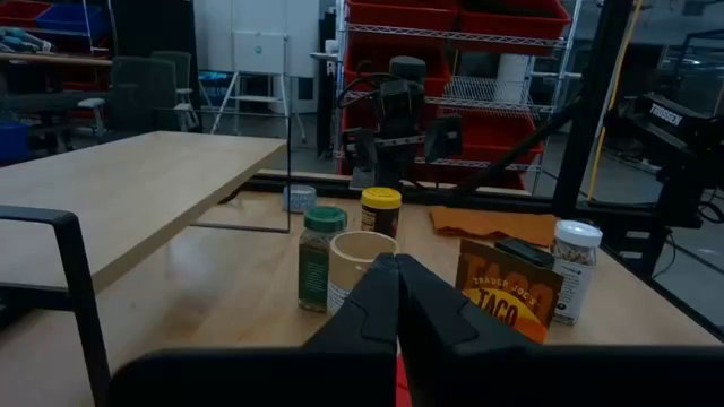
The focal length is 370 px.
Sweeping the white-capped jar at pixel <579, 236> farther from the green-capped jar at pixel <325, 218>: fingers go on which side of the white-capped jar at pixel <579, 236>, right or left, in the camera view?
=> left
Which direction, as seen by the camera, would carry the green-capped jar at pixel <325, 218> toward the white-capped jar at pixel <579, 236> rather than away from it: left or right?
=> right
